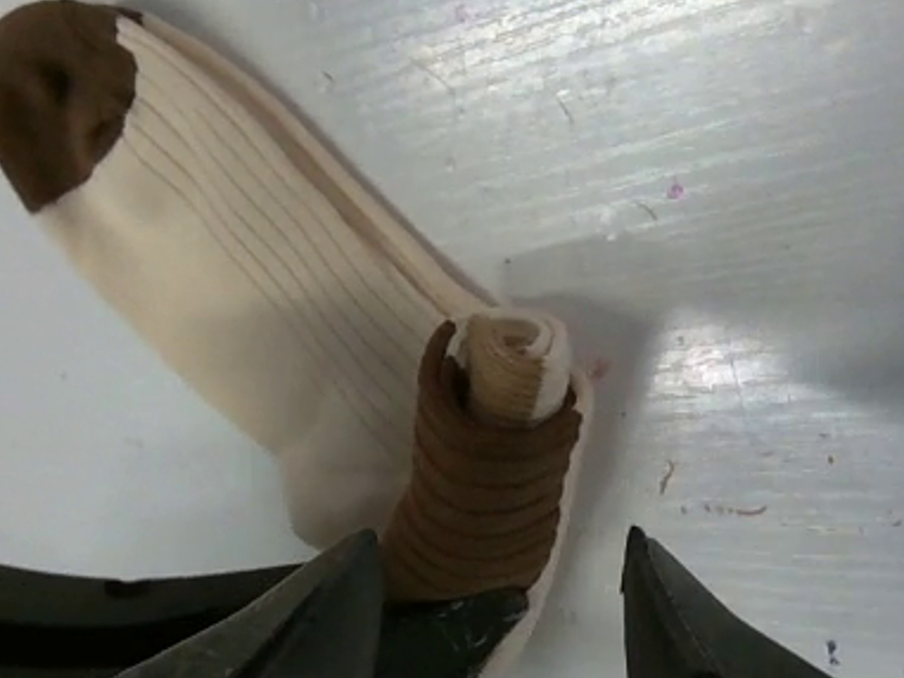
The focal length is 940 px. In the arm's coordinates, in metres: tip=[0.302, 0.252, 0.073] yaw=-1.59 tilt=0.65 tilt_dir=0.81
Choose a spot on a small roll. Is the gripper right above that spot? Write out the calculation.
Small roll: pixel (485, 475)
Spot straight below the gripper: (652, 419)
Error right in the picture: about -0.023 m
Error up in the picture: about -0.004 m
Picture right, in the arm's axes = (cos(yaw), sin(yaw)) = (cos(-1.59), sin(-1.59)) = (-0.019, -1.000)
Picture up, in the arm's axes = (-sin(yaw), cos(yaw)) = (1.000, -0.019)
Move = error right * picture right + error up * picture up = -0.023 * (-0.019, -1.000) + (-0.004) * (1.000, -0.019) = (-0.004, 0.023) m
Goal = tip + move = (0.302, 0.252) + (-0.004, 0.023) = (0.298, 0.275) m
Distance to move = sqrt((-0.004)^2 + 0.023^2) = 0.023 m
Lined up (within 0.02 m)? 0.023 >= 0.02, so no
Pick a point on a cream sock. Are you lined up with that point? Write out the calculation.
Cream sock: pixel (238, 273)
Spot straight below the gripper: (652, 419)
Error right in the picture: about -0.107 m
Error up in the picture: about 0.020 m
Picture right, in the arm's axes = (cos(yaw), sin(yaw)) = (cos(-1.59), sin(-1.59)) = (-0.019, -1.000)
Picture up, in the arm's axes = (-sin(yaw), cos(yaw)) = (1.000, -0.019)
Move = error right * picture right + error up * picture up = -0.107 * (-0.019, -1.000) + 0.020 * (1.000, -0.019) = (0.022, 0.107) m
Goal = tip + move = (0.302, 0.252) + (0.022, 0.107) = (0.324, 0.359) m
Distance to move = sqrt(0.022^2 + 0.107^2) = 0.109 m
Lined up (within 0.02 m)? 0.109 >= 0.02, so no
